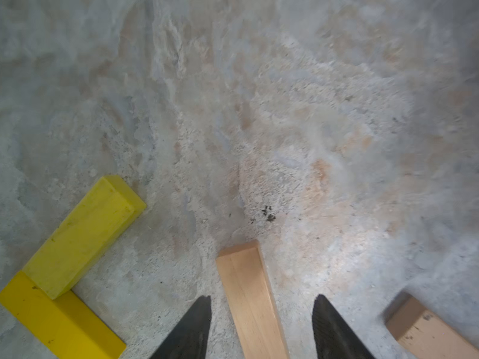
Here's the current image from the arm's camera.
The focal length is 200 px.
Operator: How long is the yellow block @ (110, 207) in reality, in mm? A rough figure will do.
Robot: It comes to about 88 millimetres.
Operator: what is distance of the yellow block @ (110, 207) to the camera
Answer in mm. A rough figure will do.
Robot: Close to 124 millimetres.
